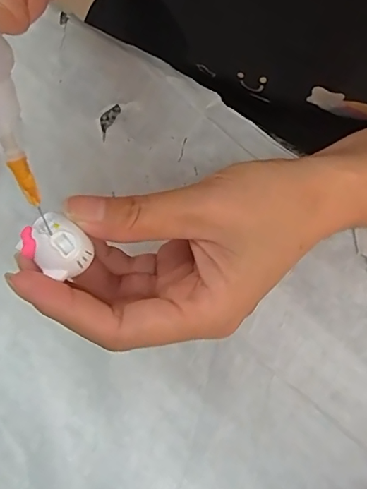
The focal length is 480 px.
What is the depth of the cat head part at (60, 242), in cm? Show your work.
Edges: (32, 223), (84, 271)
Physical size ~ 2.5 cm
Size in the image = sqrt((84 - 32)**2 + (271 - 223)**2) = 71 px
Distance from the camera = focal length * physical size / size in the image = 480 * 2.5 / 71 = 16.9 cm
